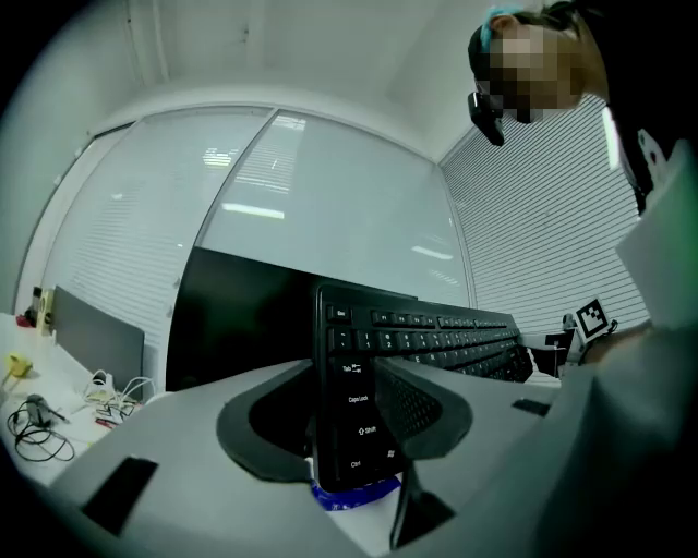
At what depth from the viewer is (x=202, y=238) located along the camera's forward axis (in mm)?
463

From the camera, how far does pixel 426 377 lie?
71 millimetres

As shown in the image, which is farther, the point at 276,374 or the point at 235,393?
the point at 276,374

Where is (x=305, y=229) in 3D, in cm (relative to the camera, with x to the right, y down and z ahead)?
(-15.5, -18.7, 59.9)

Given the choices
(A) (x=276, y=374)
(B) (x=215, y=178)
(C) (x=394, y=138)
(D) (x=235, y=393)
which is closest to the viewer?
(D) (x=235, y=393)

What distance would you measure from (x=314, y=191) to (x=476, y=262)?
94.2cm

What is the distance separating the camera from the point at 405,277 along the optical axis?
0.680 m

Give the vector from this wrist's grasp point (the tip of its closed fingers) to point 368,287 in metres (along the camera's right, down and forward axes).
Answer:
(0.049, -0.030, 0.327)

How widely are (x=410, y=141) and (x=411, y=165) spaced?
1.098 ft

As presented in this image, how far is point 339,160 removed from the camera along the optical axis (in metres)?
0.776

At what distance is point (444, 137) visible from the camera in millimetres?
1032

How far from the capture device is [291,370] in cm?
9.0

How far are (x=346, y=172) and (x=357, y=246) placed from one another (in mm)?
436

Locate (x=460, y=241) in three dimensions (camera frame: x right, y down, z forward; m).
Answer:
(0.713, -0.232, 0.893)

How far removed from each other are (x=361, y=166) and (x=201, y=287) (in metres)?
0.934

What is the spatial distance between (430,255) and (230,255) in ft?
2.679

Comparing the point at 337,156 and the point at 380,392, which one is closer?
the point at 380,392

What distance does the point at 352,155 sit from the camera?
2.710 ft

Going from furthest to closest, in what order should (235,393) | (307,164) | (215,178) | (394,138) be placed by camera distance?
(394,138)
(307,164)
(215,178)
(235,393)

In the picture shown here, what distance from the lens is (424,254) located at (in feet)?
2.494

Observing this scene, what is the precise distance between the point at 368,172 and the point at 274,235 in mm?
631

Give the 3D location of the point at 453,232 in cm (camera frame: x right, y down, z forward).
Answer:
(66.8, -28.8, 90.5)

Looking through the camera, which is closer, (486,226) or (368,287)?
(368,287)

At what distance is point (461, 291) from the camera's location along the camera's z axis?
0.779 m

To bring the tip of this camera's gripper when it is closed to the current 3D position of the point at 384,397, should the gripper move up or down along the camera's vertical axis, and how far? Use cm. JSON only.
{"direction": "down", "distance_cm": 2.6}

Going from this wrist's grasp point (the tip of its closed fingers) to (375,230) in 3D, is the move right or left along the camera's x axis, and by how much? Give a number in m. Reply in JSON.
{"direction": "right", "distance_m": 0.120}

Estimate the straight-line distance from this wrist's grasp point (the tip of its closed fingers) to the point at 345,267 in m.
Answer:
0.503
